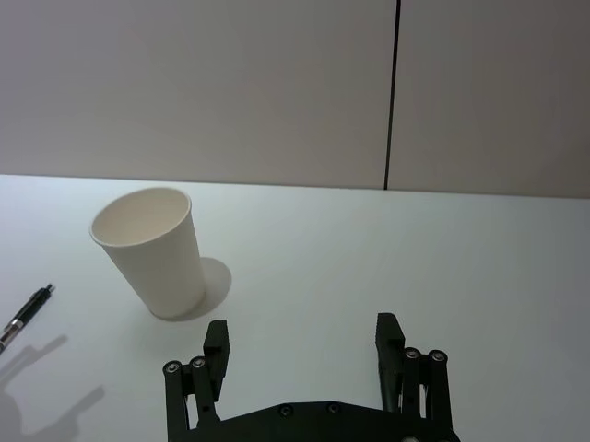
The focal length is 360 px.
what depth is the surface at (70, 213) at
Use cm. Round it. 53 cm
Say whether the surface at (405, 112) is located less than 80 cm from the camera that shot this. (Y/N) Y
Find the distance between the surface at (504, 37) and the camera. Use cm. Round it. 36 cm
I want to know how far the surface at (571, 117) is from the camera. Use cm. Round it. 40 cm
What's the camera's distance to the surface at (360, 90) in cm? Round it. 43 cm
